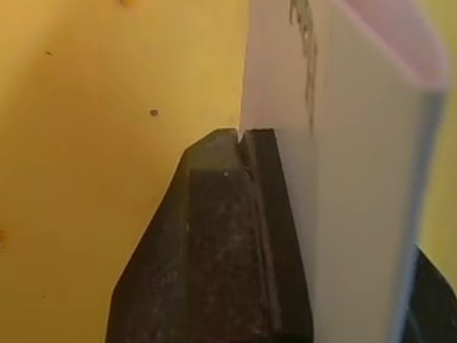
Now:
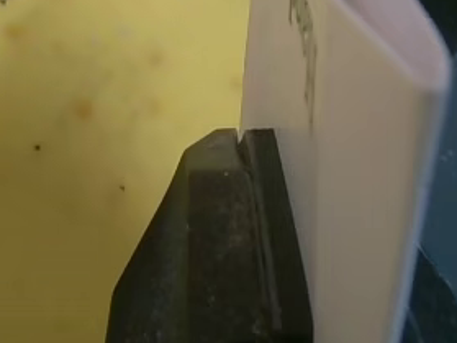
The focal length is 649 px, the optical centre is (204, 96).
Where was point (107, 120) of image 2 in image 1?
out of view
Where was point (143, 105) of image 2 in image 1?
out of view
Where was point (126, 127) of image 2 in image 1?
out of view
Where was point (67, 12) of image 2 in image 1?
out of view
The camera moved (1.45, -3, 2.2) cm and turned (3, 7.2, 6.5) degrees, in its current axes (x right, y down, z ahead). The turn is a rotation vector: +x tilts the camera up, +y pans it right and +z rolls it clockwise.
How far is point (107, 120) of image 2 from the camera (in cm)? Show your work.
Match in image 1: out of view, so can't triangulate
Depth ≈ 15.2 cm
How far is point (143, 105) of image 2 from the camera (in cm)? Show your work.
Match in image 1: out of view, so can't triangulate
Depth ≈ 16.1 cm
